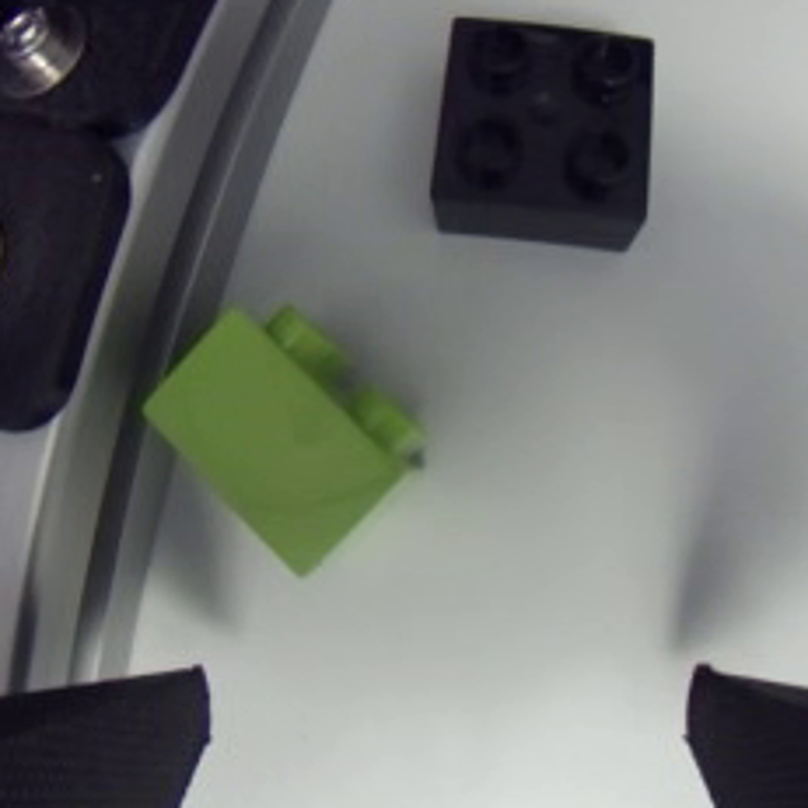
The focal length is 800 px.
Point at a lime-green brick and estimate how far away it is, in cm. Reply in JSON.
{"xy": [299, 452], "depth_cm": 9.8}
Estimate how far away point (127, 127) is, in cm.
8.7
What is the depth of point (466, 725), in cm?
13.0
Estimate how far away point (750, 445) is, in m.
0.127
